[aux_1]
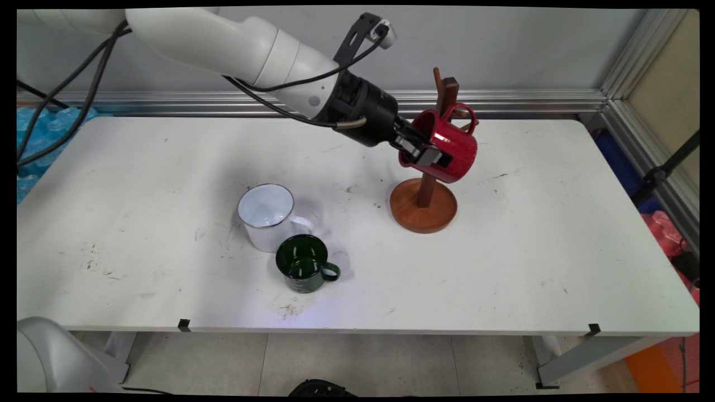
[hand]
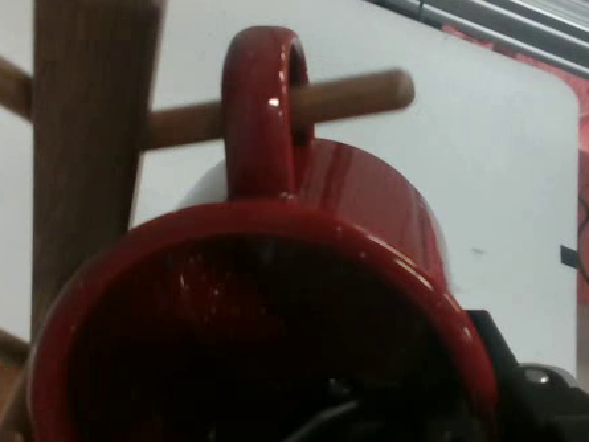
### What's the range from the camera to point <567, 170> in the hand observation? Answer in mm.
Depth: 662mm.

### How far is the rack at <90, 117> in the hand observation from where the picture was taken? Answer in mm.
The rack at <90, 117> in the hand observation sits about 177mm away.

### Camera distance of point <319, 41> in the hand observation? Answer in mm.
About 677mm.

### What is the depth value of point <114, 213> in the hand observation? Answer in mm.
Somewhere near 202mm.

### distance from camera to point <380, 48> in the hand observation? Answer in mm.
About 693mm.

